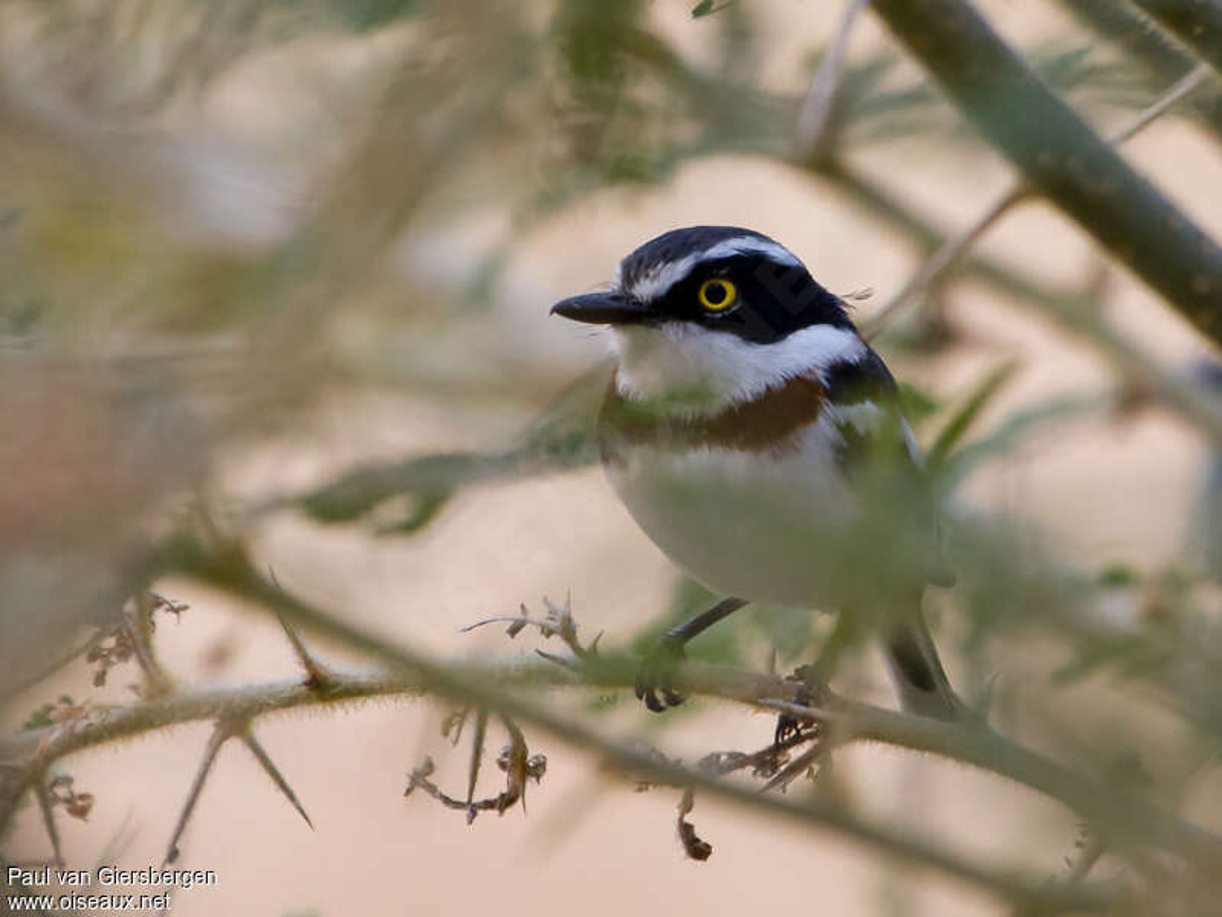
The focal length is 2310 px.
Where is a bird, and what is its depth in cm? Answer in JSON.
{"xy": [767, 451], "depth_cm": 29.3}
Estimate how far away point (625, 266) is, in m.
0.35
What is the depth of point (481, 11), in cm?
17.5
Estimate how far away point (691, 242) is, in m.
0.35
